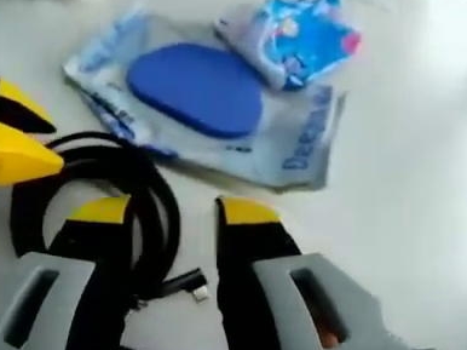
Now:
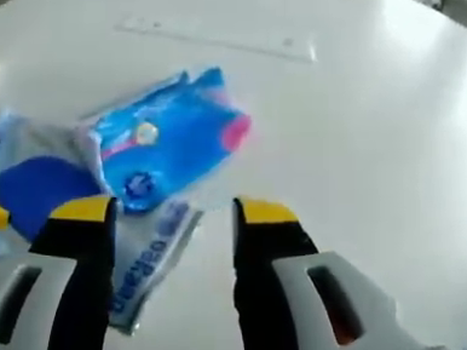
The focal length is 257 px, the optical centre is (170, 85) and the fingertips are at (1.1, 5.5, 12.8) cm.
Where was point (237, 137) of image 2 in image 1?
[352, 46]
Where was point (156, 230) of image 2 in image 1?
[314, 103]
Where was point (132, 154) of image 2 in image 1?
[280, 41]
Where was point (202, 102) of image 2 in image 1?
[324, 15]
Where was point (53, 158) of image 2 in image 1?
[193, 44]
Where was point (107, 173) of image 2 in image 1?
[265, 51]
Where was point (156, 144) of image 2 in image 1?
[297, 37]
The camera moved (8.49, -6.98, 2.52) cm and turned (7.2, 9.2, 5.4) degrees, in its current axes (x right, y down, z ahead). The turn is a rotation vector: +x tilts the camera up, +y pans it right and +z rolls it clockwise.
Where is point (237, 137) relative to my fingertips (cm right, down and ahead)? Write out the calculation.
Same point in image 1: (352, 46)
Lens distortion: too large to triangulate
Depth by eye ≈ 20.5 cm
Right of the camera ≈ 5.6 cm
Down from the camera ≈ 4.3 cm
Offset = (right, down, depth) - fingertips = (5.6, 4.3, 20.5) - (1.1, 5.5, 12.8) = (4.5, -1.2, 7.7) cm
Is that point where the fingertips would close? no
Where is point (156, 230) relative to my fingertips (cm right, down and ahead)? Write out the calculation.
Same point in image 1: (314, 103)
Lens distortion: too large to triangulate
Depth by eye ≈ 14.9 cm
Right of the camera ≈ -0.9 cm
Down from the camera ≈ 9.5 cm
Offset = (right, down, depth) - fingertips = (-0.9, 9.5, 14.9) - (1.1, 5.5, 12.8) = (-2.0, 4.0, 2.1) cm
Is that point where the fingertips would close? no
